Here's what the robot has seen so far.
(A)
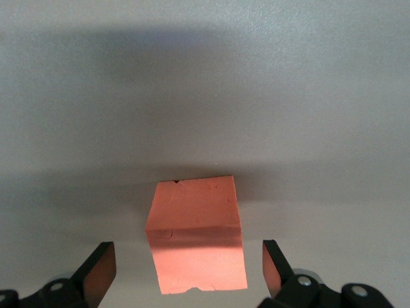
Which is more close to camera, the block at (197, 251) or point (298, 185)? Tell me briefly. It's the block at (197, 251).
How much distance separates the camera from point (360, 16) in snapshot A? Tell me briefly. Close to 15.6 cm.
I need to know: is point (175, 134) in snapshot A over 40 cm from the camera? no
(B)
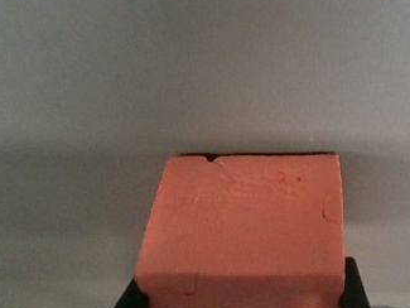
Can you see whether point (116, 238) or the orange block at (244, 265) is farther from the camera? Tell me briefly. I think point (116, 238).
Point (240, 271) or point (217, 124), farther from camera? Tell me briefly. The farther one is point (217, 124).
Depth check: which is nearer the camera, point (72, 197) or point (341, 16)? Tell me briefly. Point (341, 16), it seems.
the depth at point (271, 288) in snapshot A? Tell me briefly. Somewhere near 12.8 cm.
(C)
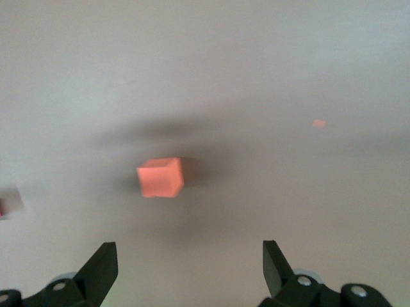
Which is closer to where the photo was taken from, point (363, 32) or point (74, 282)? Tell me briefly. Point (74, 282), it seems.
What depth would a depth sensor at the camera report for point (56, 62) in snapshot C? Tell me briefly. I'd say 48.7 cm.
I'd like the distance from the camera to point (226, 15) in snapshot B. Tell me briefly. Maybe 15.4 cm.
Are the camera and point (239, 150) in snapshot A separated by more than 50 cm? no
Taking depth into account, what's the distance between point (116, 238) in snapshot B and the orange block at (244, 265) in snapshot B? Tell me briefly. Close to 8.3 cm.
